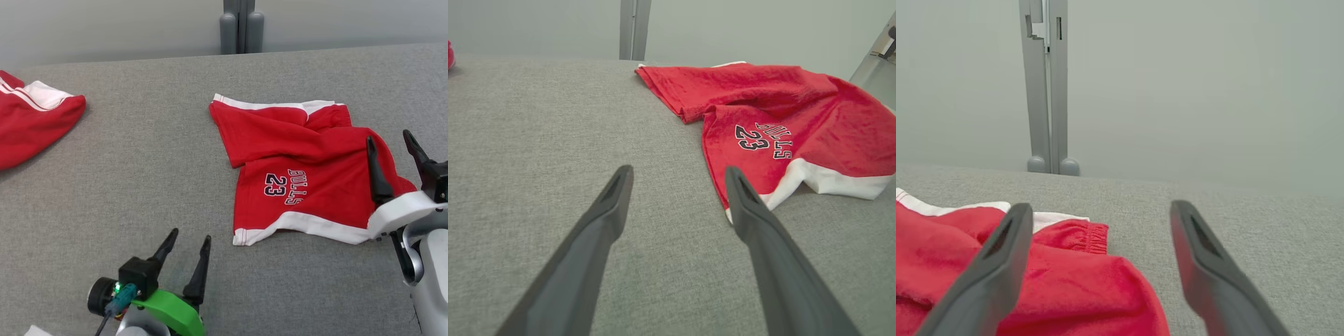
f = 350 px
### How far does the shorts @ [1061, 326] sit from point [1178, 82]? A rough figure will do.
52 centimeters

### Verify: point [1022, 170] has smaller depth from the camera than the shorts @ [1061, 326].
no

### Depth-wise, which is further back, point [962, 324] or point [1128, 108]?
point [1128, 108]

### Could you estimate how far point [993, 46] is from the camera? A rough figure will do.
60 centimeters

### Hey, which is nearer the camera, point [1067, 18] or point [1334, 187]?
point [1067, 18]

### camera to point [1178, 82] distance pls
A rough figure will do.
62 centimeters

